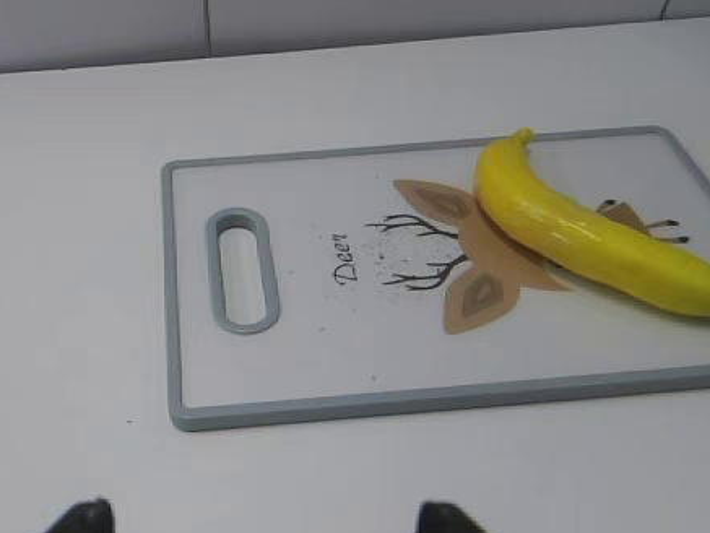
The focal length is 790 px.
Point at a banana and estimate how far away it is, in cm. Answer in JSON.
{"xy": [603, 251], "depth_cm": 45.5}
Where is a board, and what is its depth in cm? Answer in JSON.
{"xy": [393, 309], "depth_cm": 47.3}
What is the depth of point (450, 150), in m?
0.574
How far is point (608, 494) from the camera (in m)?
0.396
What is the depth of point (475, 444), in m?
0.416
